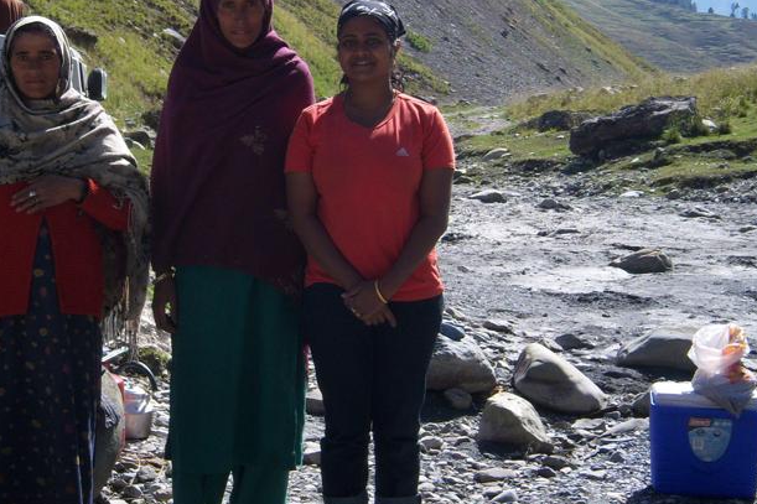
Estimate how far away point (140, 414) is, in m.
5.168
